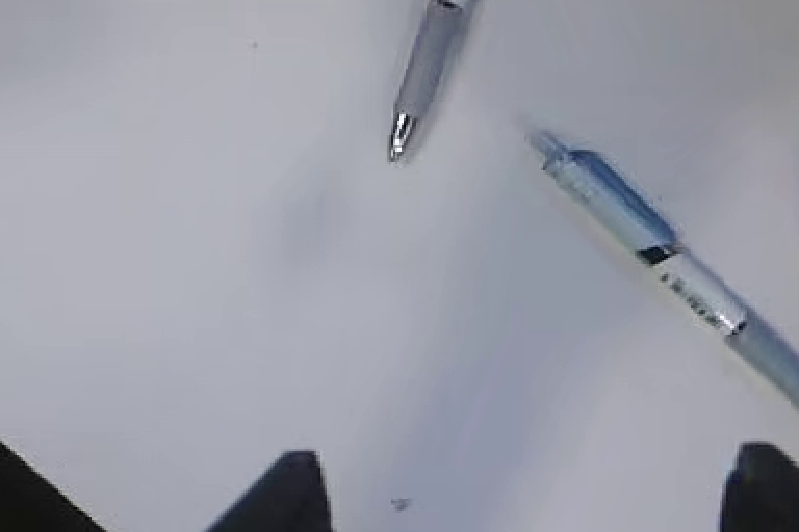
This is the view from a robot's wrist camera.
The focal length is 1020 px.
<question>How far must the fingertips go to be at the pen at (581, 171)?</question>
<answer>From the fingertips, the distance to the pen at (581, 171) comes to 0.223 meters.</answer>
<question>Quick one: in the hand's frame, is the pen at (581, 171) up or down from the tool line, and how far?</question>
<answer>The up/down move of the end effector in its own frame that lines it up with the pen at (581, 171) is 0.039 meters down.</answer>
